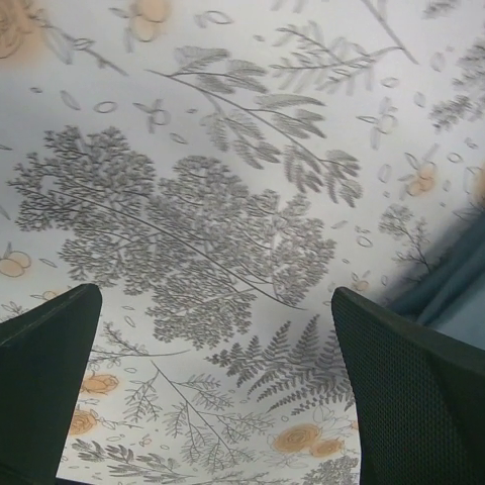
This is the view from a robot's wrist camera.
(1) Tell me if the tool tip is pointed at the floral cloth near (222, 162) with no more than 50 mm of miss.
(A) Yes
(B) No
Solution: (A) Yes
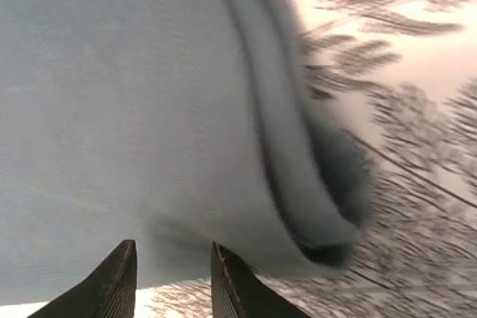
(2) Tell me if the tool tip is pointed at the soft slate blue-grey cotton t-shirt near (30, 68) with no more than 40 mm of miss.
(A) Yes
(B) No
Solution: (B) No
